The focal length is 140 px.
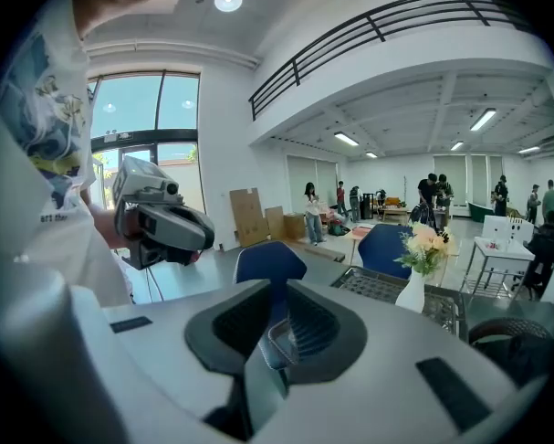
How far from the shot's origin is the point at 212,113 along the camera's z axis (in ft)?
8.40

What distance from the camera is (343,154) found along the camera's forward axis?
17.961 ft

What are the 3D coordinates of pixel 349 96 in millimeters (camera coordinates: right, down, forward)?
(1160, -2036, 1563)

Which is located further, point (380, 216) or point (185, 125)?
point (380, 216)

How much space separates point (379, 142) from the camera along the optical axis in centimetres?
353.2

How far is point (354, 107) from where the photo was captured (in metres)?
1.85

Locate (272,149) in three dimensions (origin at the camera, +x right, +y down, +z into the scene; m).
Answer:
(-0.144, -2.082, 3.653)

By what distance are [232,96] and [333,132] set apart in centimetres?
289.2

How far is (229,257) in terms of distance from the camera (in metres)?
2.82

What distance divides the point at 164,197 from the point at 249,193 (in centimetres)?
313.5

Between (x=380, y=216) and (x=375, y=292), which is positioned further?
(x=380, y=216)

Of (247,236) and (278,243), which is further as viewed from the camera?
(247,236)

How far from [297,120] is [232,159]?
68.93 inches

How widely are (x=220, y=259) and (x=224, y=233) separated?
0.64 metres

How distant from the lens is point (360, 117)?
2182mm

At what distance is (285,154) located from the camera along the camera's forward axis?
12.922 feet

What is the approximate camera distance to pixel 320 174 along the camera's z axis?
16.711 ft

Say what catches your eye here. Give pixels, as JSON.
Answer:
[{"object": "vase", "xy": [412, 291]}]
